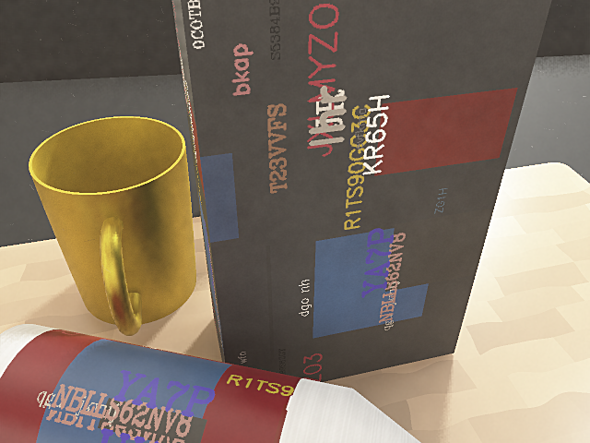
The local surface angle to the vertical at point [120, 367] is 80°.
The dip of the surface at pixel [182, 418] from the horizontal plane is 13°.
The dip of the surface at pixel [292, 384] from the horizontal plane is 32°.
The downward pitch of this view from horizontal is 38°.
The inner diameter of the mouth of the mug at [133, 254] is 7.8 cm.
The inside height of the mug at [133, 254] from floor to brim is 9.2 cm.
